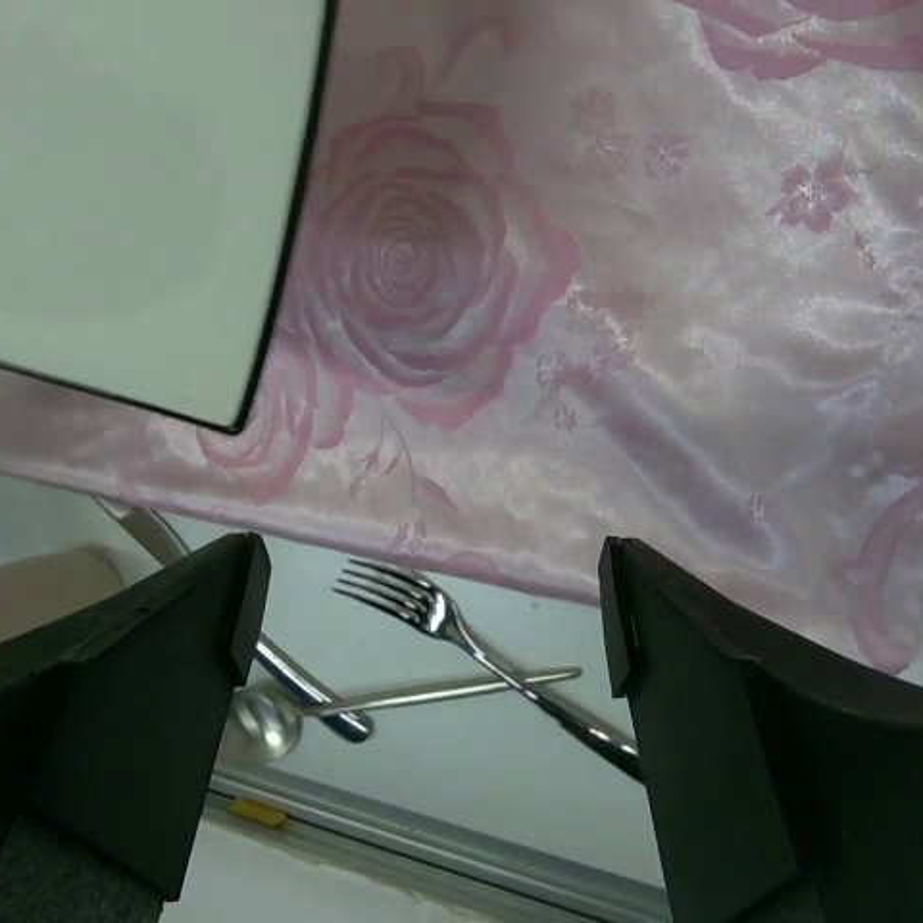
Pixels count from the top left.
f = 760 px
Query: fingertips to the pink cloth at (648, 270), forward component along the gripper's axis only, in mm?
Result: About 171 mm along the axis.
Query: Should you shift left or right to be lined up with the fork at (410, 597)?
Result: Left for the fork at (410, 597).
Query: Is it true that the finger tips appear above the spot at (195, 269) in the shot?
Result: Nope.
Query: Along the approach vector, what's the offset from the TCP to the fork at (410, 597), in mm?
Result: The fork at (410, 597): 108 mm.
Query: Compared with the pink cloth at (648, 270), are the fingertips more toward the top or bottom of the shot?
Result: The fingertips are nearer the bottom of the shot than the pink cloth at (648, 270).
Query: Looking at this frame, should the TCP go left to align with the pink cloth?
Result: Nope
